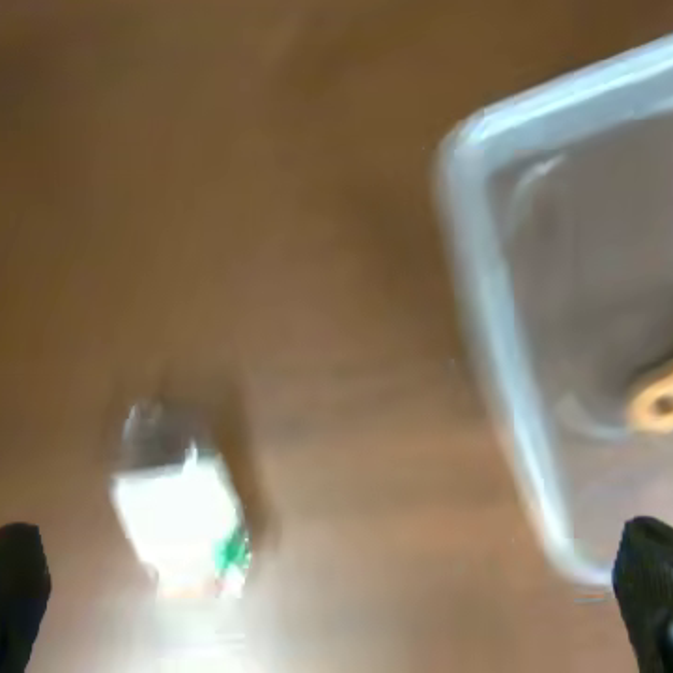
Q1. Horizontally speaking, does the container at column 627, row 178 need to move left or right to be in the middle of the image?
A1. left

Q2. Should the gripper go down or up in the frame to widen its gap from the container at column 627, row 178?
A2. down

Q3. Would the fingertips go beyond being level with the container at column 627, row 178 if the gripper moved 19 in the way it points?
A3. yes

